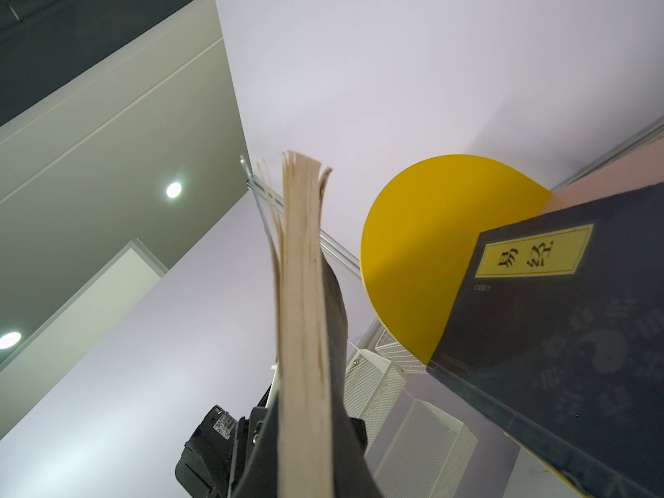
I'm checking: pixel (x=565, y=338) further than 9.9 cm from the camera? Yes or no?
yes

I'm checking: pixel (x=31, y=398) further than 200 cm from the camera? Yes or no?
no

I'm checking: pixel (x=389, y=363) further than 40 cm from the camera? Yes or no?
yes

